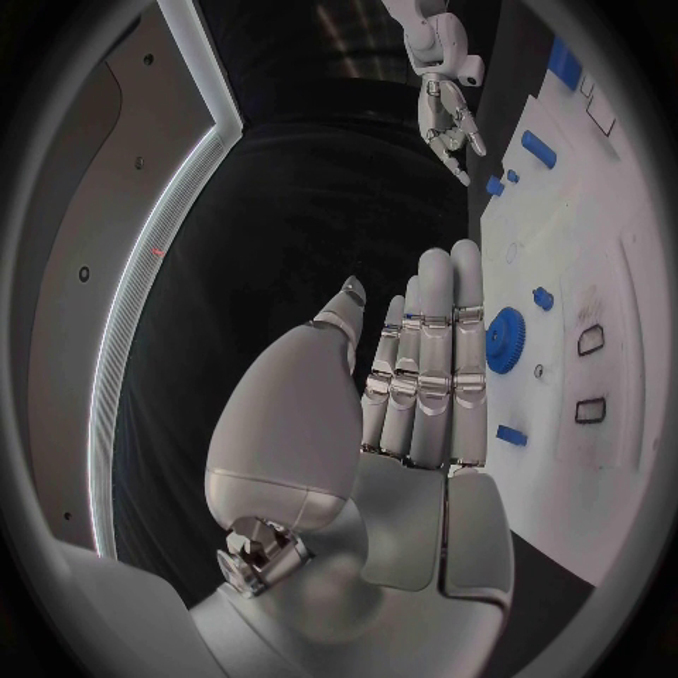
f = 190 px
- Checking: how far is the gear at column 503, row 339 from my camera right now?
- 15.9cm
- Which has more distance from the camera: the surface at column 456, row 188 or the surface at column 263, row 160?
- the surface at column 263, row 160
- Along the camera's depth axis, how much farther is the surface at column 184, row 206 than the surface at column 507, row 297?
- 71.0cm
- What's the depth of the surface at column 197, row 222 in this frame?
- 85.6cm
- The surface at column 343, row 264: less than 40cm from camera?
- no
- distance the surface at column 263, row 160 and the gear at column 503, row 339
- 127.9cm
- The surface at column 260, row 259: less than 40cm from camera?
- no
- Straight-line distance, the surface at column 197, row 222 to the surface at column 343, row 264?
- 94.0cm
